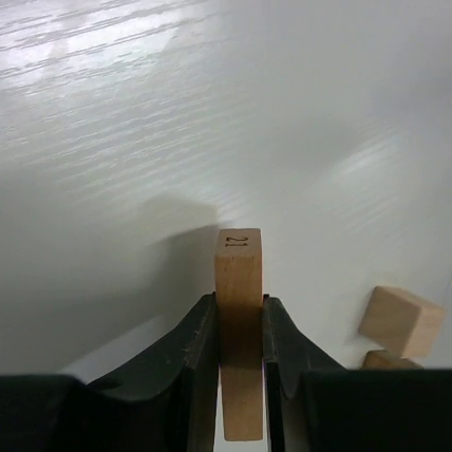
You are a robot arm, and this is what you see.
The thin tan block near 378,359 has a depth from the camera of 24.7 centimeters.
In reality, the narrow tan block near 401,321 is 3.9 centimeters wide.
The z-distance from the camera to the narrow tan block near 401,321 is 21.7 centimeters.
